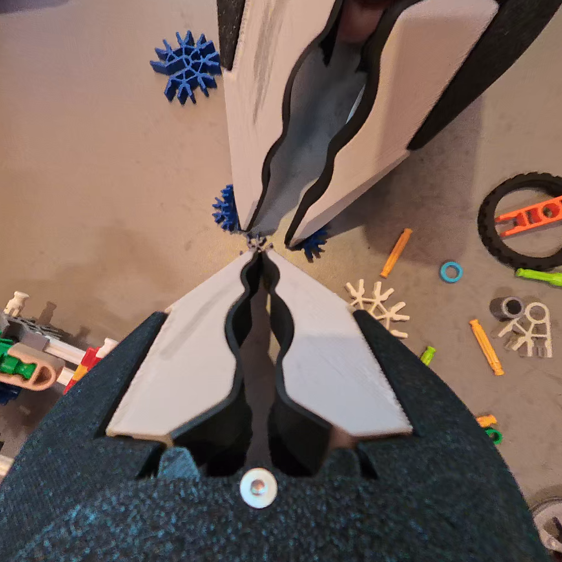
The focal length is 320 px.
Q: camera to the spot at pixel column 185, row 436 distance pls
Use centimeters.
A: 6.2 centimeters
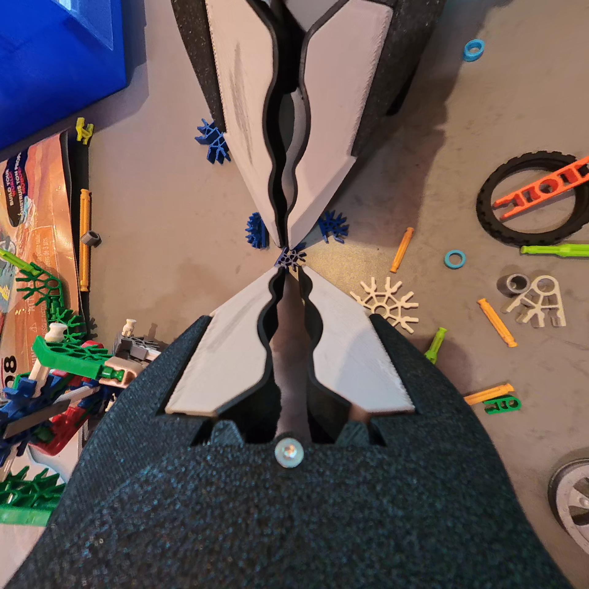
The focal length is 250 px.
Q: camera to the black tyre seen at column 486, row 208 distance pls
Use centimeters.
A: 12.2 centimeters
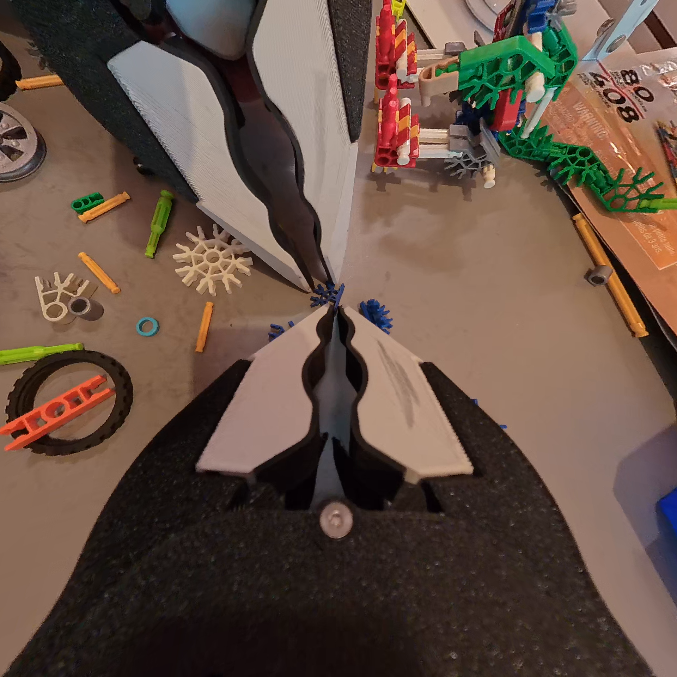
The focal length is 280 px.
Q: camera to the spot at pixel column 61, row 123 distance pls
Use centimeters.
A: 15.4 centimeters
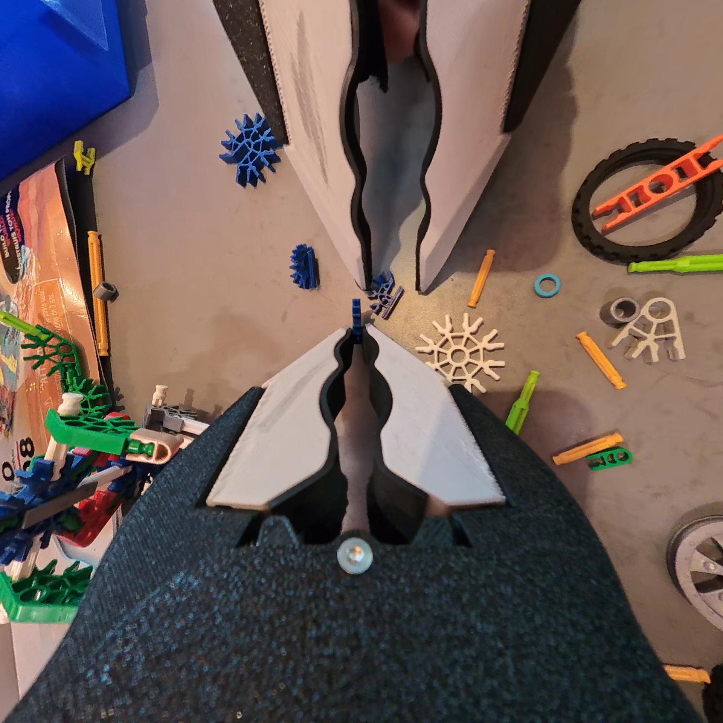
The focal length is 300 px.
Q: camera to the spot at pixel column 612, row 249 distance pls
Use centimeters.
A: 11.6 centimeters
